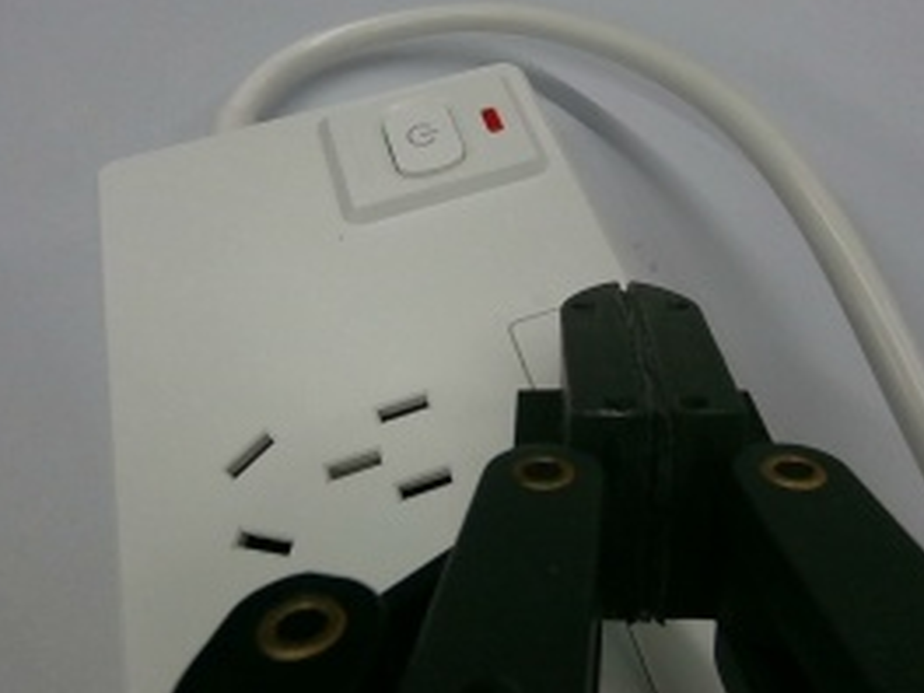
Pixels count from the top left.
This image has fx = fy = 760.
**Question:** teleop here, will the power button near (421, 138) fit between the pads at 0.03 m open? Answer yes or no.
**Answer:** Yes

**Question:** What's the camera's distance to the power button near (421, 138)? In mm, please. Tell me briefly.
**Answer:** The depth of the power button near (421, 138) is 142 mm.

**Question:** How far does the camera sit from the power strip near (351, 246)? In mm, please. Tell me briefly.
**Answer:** The power strip near (351, 246) lies at roughly 131 mm from the camera.

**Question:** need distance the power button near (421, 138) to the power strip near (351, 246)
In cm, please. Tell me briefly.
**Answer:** Straight-line distance, the power button near (421, 138) to the power strip near (351, 246): 2.6 cm.

